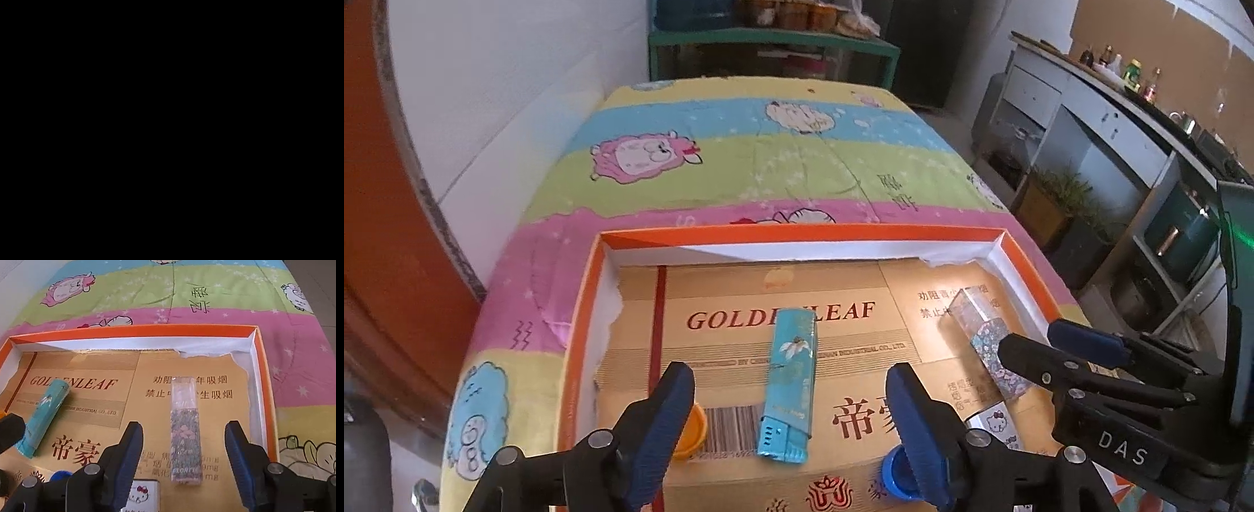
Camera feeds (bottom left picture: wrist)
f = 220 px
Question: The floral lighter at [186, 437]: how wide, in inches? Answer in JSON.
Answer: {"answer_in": 0.8}

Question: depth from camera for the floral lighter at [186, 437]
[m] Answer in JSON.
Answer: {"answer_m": 0.139}

